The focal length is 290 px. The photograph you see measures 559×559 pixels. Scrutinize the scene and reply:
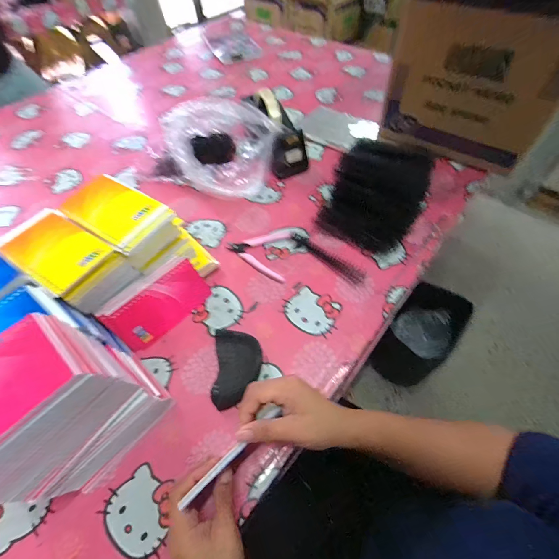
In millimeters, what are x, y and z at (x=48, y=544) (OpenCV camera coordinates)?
(-249, 287, 328)

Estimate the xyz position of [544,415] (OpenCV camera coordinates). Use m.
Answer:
(1.094, 0.560, 1.192)

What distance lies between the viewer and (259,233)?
549mm

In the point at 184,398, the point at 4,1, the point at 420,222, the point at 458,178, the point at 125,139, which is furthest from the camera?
the point at 4,1

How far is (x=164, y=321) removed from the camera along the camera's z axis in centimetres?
44.6

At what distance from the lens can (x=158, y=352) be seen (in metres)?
0.435

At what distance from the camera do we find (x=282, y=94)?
2.792 ft

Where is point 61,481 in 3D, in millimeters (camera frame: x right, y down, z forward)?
(-219, 204, 305)

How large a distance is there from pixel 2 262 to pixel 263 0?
7.922 feet

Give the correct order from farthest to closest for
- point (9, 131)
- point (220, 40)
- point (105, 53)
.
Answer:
point (105, 53) > point (220, 40) > point (9, 131)

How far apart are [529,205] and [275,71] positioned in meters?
1.806

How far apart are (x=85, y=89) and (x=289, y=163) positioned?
824mm

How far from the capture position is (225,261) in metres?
0.519

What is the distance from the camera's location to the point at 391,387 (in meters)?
1.192

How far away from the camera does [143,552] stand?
0.323 metres

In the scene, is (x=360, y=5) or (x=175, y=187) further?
(x=360, y=5)

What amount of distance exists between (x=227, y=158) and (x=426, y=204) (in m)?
0.444

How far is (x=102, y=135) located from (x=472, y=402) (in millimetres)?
1489

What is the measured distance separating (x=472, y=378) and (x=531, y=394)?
32.0cm

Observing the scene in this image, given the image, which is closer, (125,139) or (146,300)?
(146,300)

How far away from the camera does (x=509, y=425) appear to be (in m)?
1.115

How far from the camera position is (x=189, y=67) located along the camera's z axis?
978mm

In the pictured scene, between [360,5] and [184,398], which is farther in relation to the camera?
[360,5]
